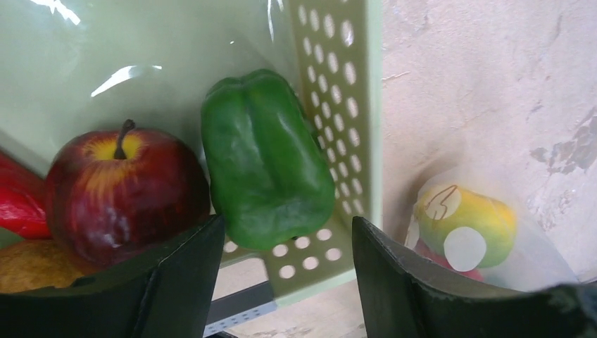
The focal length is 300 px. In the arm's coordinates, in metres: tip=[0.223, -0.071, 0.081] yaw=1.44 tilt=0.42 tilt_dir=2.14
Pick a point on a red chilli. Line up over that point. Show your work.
Red chilli: at (17, 204)
Going straight down, the gripper lands at: (285, 216)
Gap right in the picture: about -0.126 m
Gap up in the picture: about 0.005 m
Picture right, in the arm's axes = (cos(yaw), sin(yaw)) = (cos(1.44), sin(1.44)) = (0.130, 0.991)
Picture up, in the arm's axes = (-sin(yaw), cos(yaw)) = (-0.991, 0.130)
Move = gap right * picture right + gap up * picture up = -0.126 * (0.130, 0.991) + 0.005 * (-0.991, 0.130) = (-0.021, -0.124) m
Target = tip + move = (0.223, -0.071) + (-0.021, -0.124) = (0.202, -0.195) m
Distance to move = sqrt((-0.021)^2 + (-0.124)^2) = 0.126 m
Already lined up (within 0.02 m)? 0.126 >= 0.02, so no
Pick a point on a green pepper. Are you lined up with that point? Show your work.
Green pepper: at (264, 170)
Going straight down, the gripper lands at: (285, 216)
Gap right in the picture: about -0.007 m
Gap up in the picture: about 0.022 m
Picture right, in the arm's axes = (cos(yaw), sin(yaw)) = (cos(1.44), sin(1.44)) = (0.130, 0.991)
Picture up, in the arm's axes = (-sin(yaw), cos(yaw)) = (-0.991, 0.130)
Move = gap right * picture right + gap up * picture up = -0.007 * (0.130, 0.991) + 0.022 * (-0.991, 0.130) = (-0.023, -0.004) m
Target = tip + move = (0.223, -0.071) + (-0.023, -0.004) = (0.200, -0.075) m
Distance to move = sqrt((-0.023)^2 + (-0.004)^2) = 0.023 m
Lined up (within 0.02 m)? 0.023 >= 0.02, so no
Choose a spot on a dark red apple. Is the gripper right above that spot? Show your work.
Dark red apple: at (123, 191)
Going straight down, the gripper lands at: (285, 216)
Gap right in the picture: about -0.068 m
Gap up in the picture: about 0.024 m
Picture right, in the arm's axes = (cos(yaw), sin(yaw)) = (cos(1.44), sin(1.44)) = (0.130, 0.991)
Picture up, in the arm's axes = (-sin(yaw), cos(yaw)) = (-0.991, 0.130)
Move = gap right * picture right + gap up * picture up = -0.068 * (0.130, 0.991) + 0.024 * (-0.991, 0.130) = (-0.033, -0.064) m
Target = tip + move = (0.223, -0.071) + (-0.033, -0.064) = (0.190, -0.135) m
Distance to move = sqrt((-0.033)^2 + (-0.064)^2) = 0.072 m
Lined up (within 0.02 m)? 0.072 >= 0.02, so no
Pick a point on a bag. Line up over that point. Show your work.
Bag: at (493, 233)
Going straight down, the gripper lands at: (285, 216)
Gap right in the picture: about 0.151 m
Gap up in the picture: about -0.052 m
Picture right, in the arm's axes = (cos(yaw), sin(yaw)) = (cos(1.44), sin(1.44)) = (0.130, 0.991)
Picture up, in the arm's axes = (-sin(yaw), cos(yaw)) = (-0.991, 0.130)
Move = gap right * picture right + gap up * picture up = 0.151 * (0.130, 0.991) + (-0.052) * (-0.991, 0.130) = (0.071, 0.143) m
Target = tip + move = (0.223, -0.071) + (0.071, 0.143) = (0.294, 0.072) m
Distance to move = sqrt(0.071^2 + 0.143^2) = 0.160 m
Already lined up (within 0.02 m)? 0.160 >= 0.02, so no
